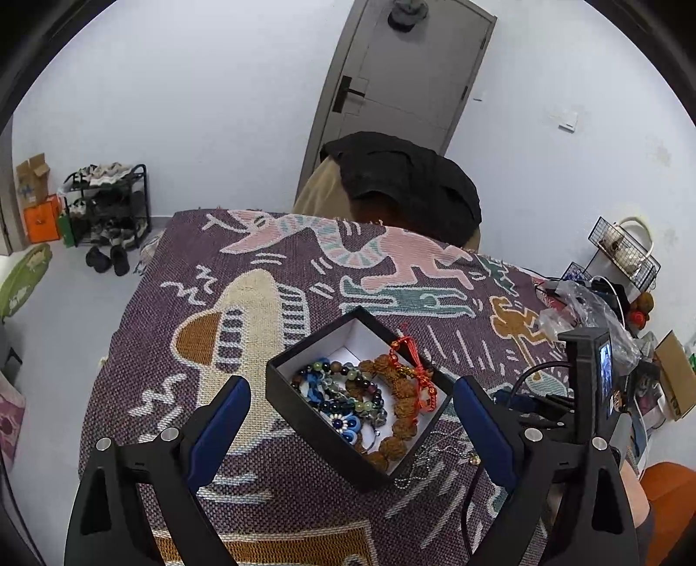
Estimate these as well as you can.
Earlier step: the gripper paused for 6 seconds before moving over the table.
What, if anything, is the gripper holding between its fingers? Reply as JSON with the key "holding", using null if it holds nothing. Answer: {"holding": null}
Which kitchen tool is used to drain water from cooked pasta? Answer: A colander
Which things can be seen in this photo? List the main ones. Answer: In view are an open box of beaded bracelets, a patterned woven cloth, a black garment, a door with a cap hung on it, a shoe rack, a wire basket and two gripper fingers.
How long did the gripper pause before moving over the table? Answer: It paused for 6 seconds.
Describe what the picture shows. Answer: A two-fingered gripper reaches over a table covered with a colourful woven cloth, where an open box of beaded bracelets sits, in a white-walled room with a door at the back.
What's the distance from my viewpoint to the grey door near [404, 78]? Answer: 115.4cm
